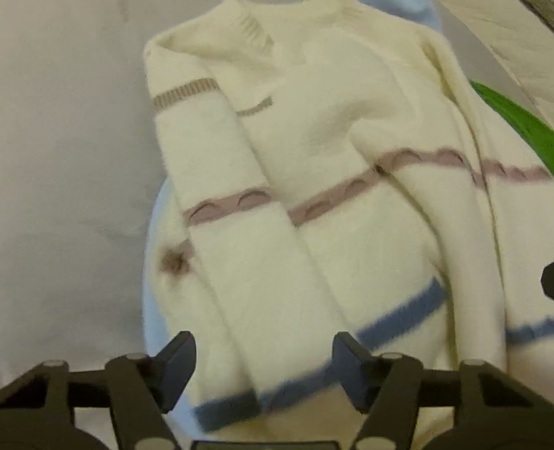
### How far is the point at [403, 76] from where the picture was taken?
About 33.3 cm from the camera.

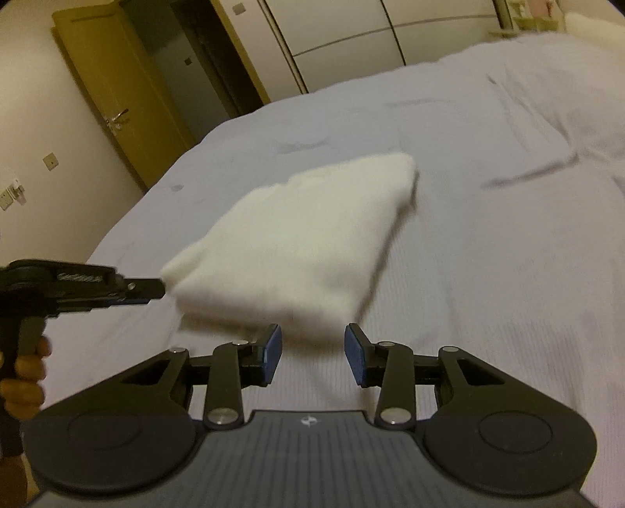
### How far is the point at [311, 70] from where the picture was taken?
About 197.4 cm from the camera.

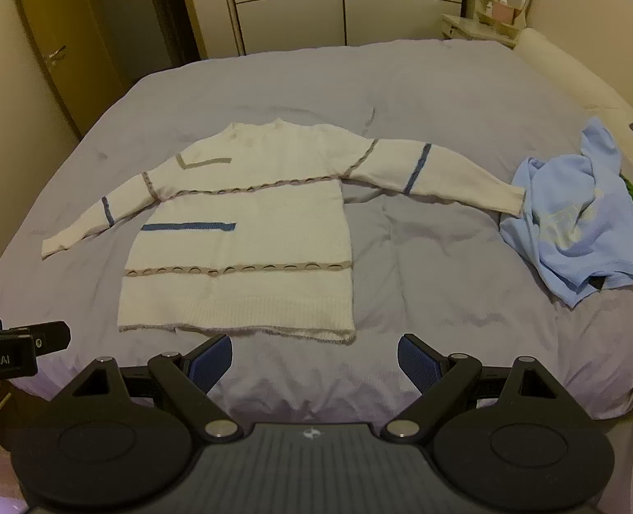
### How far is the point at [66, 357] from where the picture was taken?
About 46.5 cm from the camera.

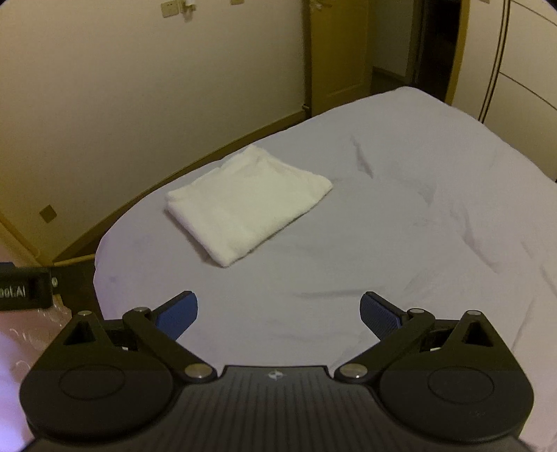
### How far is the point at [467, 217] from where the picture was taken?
About 60.5 cm from the camera.

